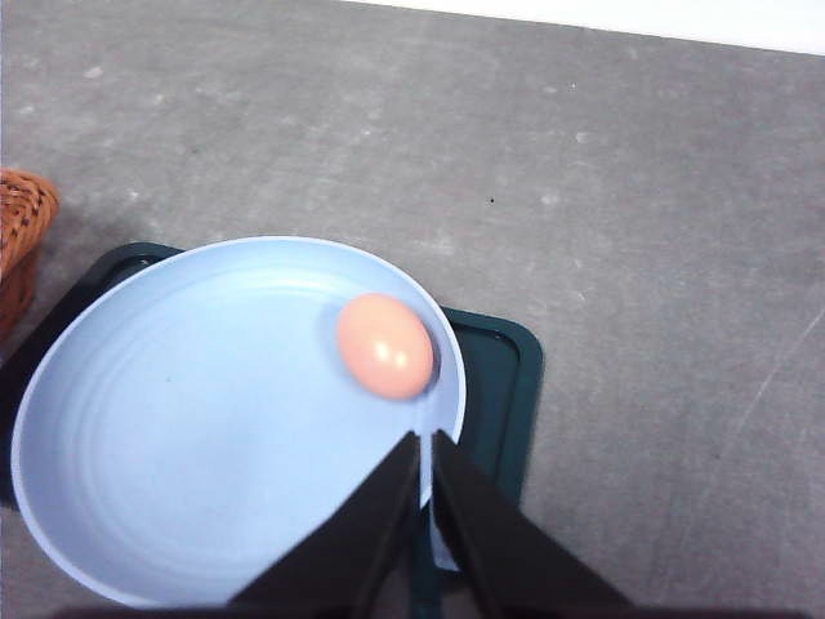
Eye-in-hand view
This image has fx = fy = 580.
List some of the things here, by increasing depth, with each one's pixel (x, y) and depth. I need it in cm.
- orange egg: [382, 342]; 26.9 cm
- light blue plate: [203, 415]; 28.6 cm
- brown wicker basket: [29, 203]; 31.0 cm
- black tray: [503, 360]; 31.4 cm

